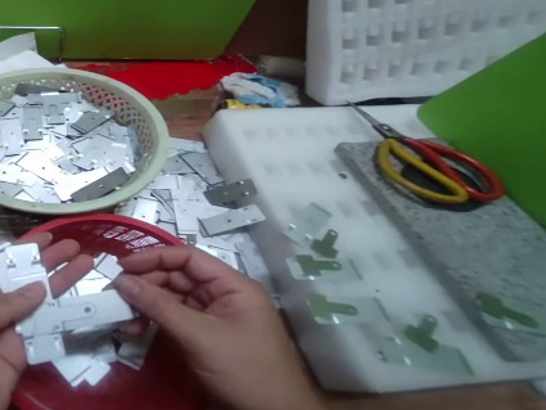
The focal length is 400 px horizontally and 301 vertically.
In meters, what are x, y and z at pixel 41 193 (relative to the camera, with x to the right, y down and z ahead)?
(-0.203, 0.001, 0.363)

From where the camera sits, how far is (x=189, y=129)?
0.545 metres

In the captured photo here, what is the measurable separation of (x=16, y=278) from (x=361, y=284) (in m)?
0.296

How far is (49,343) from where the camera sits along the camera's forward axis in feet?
0.819

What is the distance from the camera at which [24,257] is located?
25.4cm

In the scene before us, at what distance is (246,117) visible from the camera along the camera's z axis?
1.700 feet

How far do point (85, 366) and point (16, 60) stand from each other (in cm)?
43.9

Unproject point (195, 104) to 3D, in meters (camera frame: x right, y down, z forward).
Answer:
(-0.086, -0.177, 0.582)

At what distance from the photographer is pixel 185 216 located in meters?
0.462

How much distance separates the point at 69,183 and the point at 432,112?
0.440 meters

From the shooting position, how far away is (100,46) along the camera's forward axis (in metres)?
0.530

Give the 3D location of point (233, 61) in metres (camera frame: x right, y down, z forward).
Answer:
(-0.037, -0.295, 0.664)

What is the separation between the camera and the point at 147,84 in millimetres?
569

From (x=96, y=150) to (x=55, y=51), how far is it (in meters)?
0.235

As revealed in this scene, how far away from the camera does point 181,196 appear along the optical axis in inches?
18.66

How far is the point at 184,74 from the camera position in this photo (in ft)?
2.008
